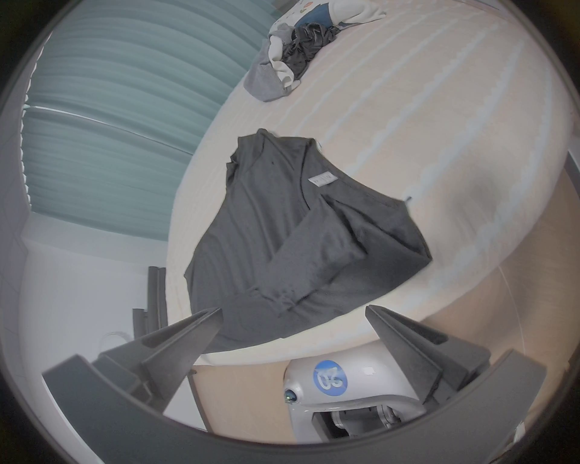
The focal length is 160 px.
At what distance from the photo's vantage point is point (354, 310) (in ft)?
0.500

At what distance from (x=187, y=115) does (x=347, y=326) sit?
1827mm

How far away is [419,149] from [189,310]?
0.748 metres

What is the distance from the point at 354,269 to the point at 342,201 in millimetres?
80

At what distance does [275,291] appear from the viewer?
212mm

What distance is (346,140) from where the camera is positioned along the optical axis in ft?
0.617

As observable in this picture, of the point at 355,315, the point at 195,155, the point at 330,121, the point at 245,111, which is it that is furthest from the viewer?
the point at 195,155

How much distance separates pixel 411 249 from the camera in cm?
11.7

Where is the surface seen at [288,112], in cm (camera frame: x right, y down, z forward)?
(-0.2, -26.1, 29.3)

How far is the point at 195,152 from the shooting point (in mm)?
1170

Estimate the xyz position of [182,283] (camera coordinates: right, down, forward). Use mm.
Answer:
(-484, 232, 601)

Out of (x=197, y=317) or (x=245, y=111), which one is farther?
(x=245, y=111)

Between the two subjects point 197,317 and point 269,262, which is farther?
point 269,262

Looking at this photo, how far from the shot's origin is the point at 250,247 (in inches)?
10.95

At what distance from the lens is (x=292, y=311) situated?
20.1cm

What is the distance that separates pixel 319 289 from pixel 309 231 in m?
0.070

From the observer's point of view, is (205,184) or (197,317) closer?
(197,317)

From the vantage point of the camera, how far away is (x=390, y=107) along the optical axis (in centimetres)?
14.9

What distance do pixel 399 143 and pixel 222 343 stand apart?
1.584 ft

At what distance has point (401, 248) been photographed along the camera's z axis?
117 mm

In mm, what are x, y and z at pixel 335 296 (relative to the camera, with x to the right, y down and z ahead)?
(51, 72, 163)

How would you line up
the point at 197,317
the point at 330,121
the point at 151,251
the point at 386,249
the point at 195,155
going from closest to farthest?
the point at 197,317, the point at 386,249, the point at 330,121, the point at 195,155, the point at 151,251

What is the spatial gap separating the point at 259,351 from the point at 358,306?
0.689ft
